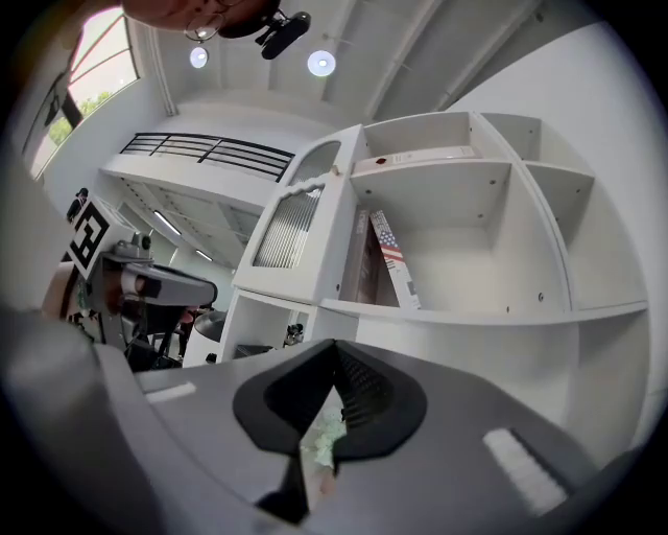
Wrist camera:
Prompt: Distance of the point at <347, 192> from the lens? Answer in a sentence.
Response: I'd estimate 0.367 m.

Prompt: How far off is the flag book at pixel <392, 259> from whoever took this picture? Answer in a sentence.
Response: It's 0.311 m away.

Prompt: Pick the farther one: the point at <219, 274> or the point at <409, 233>. Answer in a sentence.
Response: The more distant is the point at <219, 274>.

Prompt: How distant is the point at <409, 233> from the flag book at pixel <392, 259>? Answer in a sentence.
Response: They're about 0.250 m apart.

Prompt: Which is the more faraway one, the point at <229, 241> or the point at <337, 143>? Answer in a sentence.
Response: I'd go with the point at <229, 241>.

